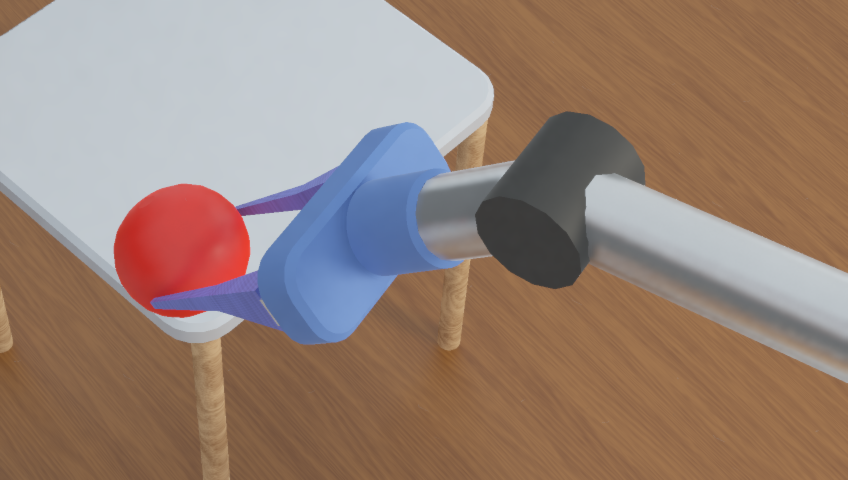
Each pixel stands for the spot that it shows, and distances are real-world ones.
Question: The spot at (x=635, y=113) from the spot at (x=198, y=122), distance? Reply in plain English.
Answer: Close to 82.2 cm.

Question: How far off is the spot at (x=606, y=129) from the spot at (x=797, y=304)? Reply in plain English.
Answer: Estimated: 12.1 cm.

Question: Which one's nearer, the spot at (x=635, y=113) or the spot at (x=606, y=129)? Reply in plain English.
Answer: The spot at (x=606, y=129) is closer.

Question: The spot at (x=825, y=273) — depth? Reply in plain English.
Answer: Roughly 73.9 cm.

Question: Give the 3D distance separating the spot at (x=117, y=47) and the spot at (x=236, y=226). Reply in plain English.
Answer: Estimated: 95.8 cm.

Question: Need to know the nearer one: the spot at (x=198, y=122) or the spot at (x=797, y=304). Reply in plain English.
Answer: The spot at (x=797, y=304) is closer to the camera.

